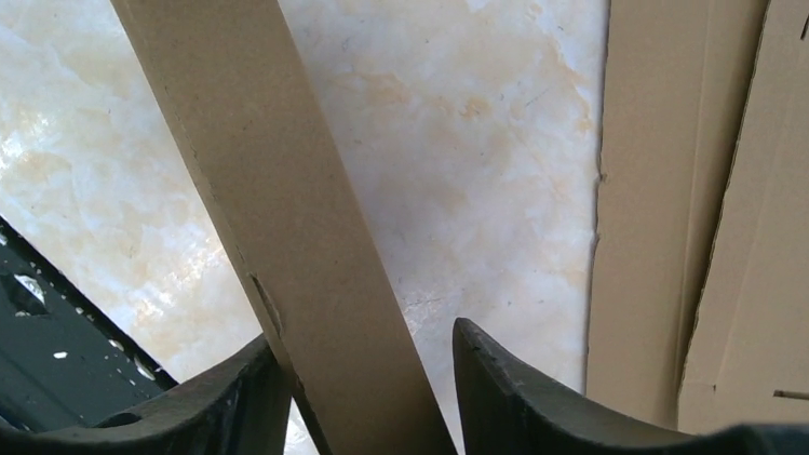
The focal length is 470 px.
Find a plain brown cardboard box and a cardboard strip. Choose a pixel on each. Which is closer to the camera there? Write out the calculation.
Plain brown cardboard box: pixel (214, 48), depth ~ 9.5 cm
Cardboard strip: pixel (682, 43), depth ~ 24.6 cm
Comparison: 9.5 < 24.6
Closer: plain brown cardboard box
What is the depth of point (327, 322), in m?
0.106
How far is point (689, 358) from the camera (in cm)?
25.9
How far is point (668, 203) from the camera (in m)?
0.257
